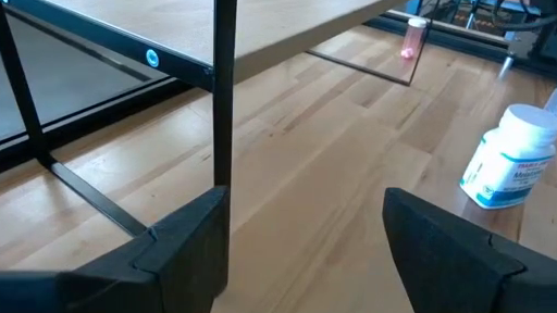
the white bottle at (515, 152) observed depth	267 millimeters
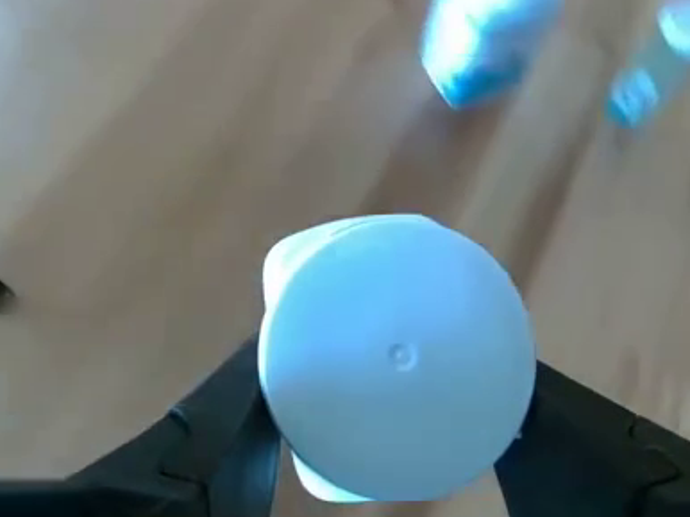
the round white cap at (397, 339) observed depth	80 millimeters
